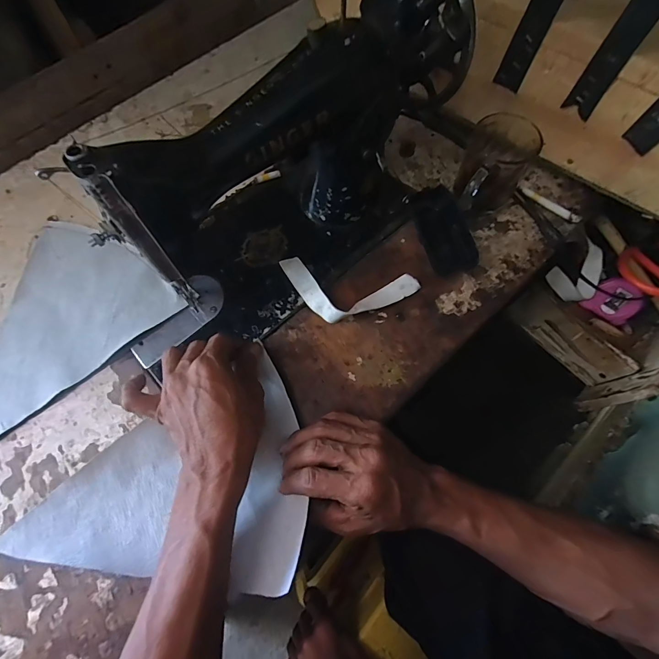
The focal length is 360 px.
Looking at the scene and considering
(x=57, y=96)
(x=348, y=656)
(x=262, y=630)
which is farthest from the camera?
(x=262, y=630)

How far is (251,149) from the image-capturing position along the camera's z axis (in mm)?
284

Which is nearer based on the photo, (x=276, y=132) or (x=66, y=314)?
(x=276, y=132)

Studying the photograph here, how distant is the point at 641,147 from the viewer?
0.375m

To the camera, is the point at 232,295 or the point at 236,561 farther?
the point at 232,295

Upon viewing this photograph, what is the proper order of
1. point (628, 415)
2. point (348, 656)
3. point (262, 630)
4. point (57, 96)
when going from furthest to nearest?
1. point (262, 630)
2. point (628, 415)
3. point (57, 96)
4. point (348, 656)

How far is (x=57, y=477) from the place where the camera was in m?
0.343

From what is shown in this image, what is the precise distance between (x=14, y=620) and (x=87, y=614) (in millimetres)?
62

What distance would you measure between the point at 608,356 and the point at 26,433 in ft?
2.183

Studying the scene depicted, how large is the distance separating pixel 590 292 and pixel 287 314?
41.4cm

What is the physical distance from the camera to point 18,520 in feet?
1.082

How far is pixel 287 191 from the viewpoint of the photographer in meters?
0.465

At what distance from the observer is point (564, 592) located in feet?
0.986

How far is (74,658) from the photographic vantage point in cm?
28.7

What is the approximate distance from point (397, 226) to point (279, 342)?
202 millimetres

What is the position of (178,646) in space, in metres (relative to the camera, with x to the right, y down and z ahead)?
(-0.097, 0.204, 0.232)

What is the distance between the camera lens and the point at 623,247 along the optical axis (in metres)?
0.488

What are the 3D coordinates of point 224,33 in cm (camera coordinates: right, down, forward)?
(-19.7, -55.7, 67.6)

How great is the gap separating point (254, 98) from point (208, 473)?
0.963 feet

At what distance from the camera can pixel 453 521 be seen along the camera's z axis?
315 mm

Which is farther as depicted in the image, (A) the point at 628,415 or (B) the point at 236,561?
(A) the point at 628,415

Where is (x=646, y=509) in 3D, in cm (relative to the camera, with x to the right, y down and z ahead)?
(32.5, 18.5, 36.9)

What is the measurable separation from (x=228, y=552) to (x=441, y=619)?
1.018 ft
